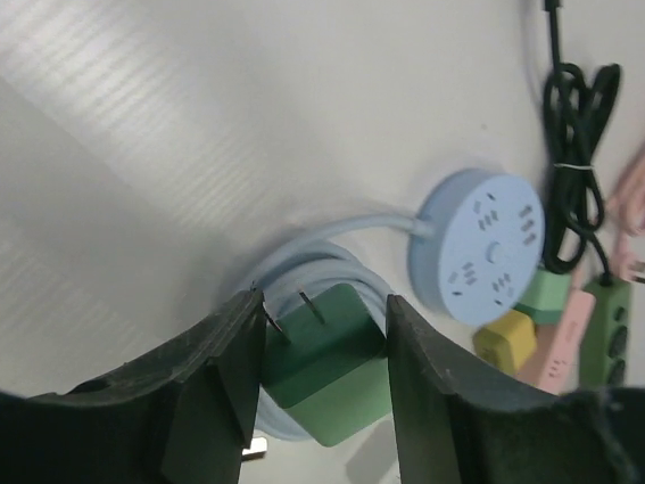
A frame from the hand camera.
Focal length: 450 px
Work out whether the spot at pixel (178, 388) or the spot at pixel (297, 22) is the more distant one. The spot at pixel (297, 22).
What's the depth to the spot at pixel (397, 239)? ~0.293 m.
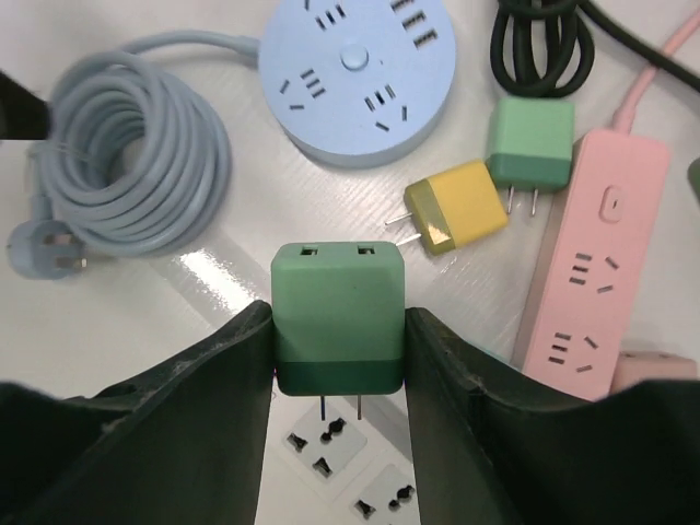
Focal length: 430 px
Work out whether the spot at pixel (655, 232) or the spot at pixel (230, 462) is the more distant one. The spot at pixel (655, 232).
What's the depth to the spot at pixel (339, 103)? ~0.231 m.
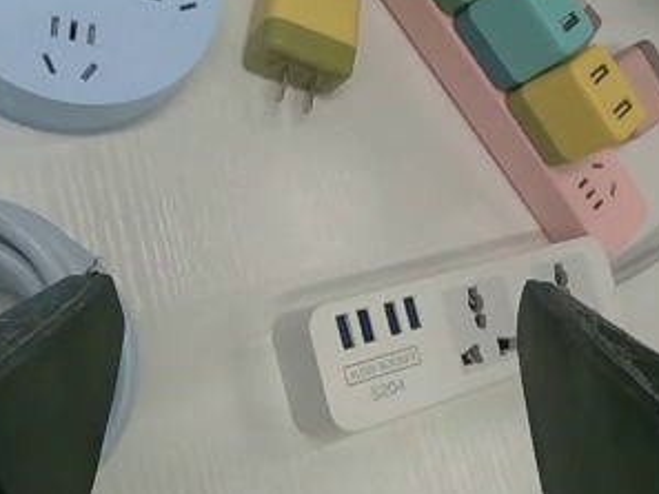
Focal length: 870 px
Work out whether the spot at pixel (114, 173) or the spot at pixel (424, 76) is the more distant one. The spot at pixel (424, 76).
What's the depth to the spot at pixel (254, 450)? ~0.330 m.
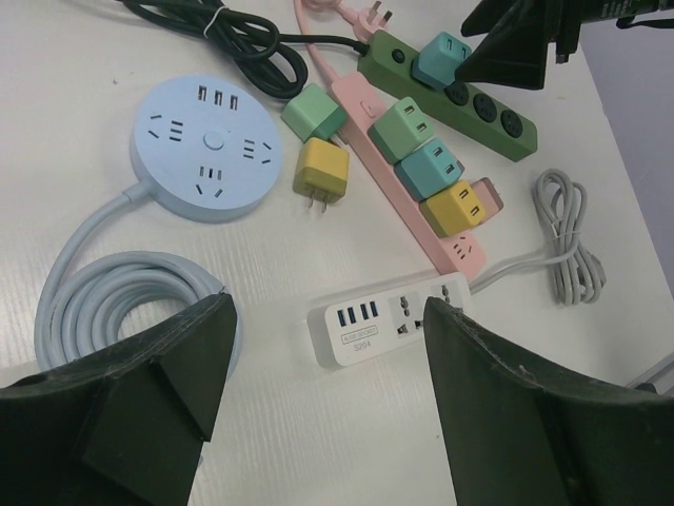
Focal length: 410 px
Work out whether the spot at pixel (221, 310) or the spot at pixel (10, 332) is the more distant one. The spot at pixel (10, 332).
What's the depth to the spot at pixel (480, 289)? ~0.434 m.
